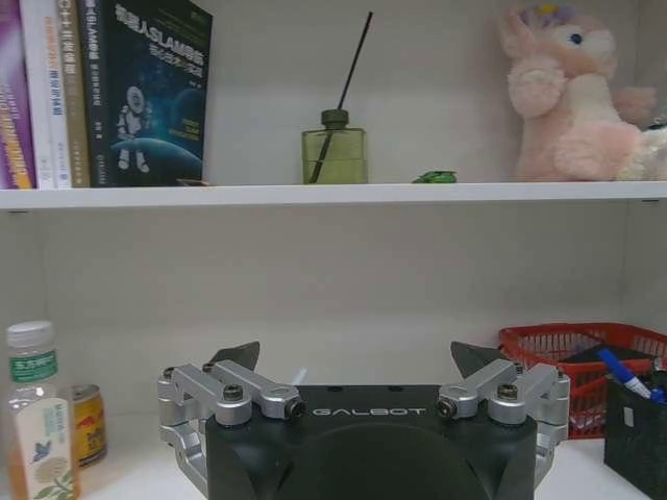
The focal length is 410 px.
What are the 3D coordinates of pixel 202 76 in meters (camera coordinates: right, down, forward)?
(-0.189, -0.258, 0.586)

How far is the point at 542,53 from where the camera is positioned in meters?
0.557

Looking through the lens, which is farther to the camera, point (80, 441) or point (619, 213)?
point (619, 213)

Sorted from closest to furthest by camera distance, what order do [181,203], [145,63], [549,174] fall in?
1. [181,203]
2. [145,63]
3. [549,174]

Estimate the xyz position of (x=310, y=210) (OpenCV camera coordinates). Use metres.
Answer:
(-0.039, -0.072, 0.651)

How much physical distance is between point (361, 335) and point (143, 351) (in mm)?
351

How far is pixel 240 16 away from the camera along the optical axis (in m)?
0.605

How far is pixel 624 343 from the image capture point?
69.5cm

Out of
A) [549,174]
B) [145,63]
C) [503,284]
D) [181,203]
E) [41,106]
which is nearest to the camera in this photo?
[181,203]

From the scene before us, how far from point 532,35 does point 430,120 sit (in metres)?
0.175

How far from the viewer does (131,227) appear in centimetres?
62.9

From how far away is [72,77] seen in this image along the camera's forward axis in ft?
1.390

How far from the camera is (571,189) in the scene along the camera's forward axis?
1.442ft

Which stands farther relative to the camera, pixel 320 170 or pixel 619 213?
pixel 619 213

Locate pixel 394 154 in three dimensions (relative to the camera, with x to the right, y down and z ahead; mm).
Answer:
(96, -163, 659)

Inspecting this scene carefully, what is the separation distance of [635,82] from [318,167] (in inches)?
21.54

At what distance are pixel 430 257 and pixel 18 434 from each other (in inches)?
22.72

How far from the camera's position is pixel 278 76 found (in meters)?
0.623

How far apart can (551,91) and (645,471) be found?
45.6cm

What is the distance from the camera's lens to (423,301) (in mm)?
686

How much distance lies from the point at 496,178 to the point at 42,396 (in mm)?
685

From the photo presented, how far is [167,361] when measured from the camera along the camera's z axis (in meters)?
0.658
